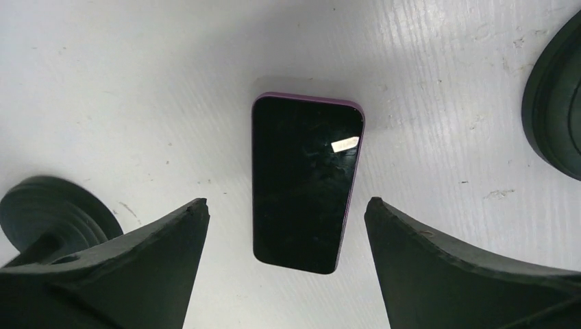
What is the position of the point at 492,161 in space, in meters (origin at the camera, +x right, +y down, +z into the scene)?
(0.127, -0.004, 0.185)

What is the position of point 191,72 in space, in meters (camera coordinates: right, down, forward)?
(-0.065, -0.062, 0.193)

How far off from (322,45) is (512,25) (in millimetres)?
98

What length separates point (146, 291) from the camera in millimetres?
84

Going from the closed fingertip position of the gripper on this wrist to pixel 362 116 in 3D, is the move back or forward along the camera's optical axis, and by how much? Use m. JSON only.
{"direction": "forward", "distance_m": 0.027}

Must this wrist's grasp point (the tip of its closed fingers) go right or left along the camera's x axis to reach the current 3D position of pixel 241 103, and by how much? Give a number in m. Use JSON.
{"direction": "left", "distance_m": 0.031}

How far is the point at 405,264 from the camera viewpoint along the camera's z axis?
100 mm

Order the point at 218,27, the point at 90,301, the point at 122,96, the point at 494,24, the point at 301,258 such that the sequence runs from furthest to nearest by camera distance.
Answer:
the point at 301,258, the point at 122,96, the point at 218,27, the point at 494,24, the point at 90,301

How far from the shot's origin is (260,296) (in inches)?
11.27

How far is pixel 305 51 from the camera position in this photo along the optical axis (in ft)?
0.57

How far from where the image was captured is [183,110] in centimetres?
20.6

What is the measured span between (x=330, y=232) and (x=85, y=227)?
0.718 feet

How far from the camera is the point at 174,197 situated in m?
0.25

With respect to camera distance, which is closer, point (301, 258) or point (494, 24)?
point (494, 24)

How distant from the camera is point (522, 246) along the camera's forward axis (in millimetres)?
209

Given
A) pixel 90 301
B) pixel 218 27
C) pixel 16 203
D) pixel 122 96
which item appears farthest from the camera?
pixel 16 203

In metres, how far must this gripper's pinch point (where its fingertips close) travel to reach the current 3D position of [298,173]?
0.06

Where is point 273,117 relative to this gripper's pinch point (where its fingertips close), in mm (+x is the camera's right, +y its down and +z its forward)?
(-10, -49, 38)

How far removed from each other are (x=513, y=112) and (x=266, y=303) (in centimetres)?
25.4

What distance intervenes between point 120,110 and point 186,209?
13.8cm

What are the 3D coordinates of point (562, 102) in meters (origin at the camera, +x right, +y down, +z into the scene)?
(0.139, -0.033, 0.150)

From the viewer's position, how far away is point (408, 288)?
0.10 metres

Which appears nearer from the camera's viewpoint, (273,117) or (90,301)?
(90,301)

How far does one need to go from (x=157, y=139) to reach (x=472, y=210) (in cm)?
23.2

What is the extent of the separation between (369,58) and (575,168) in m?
0.13

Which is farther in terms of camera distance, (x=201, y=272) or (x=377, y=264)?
(x=201, y=272)

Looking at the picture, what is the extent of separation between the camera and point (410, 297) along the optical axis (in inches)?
3.78
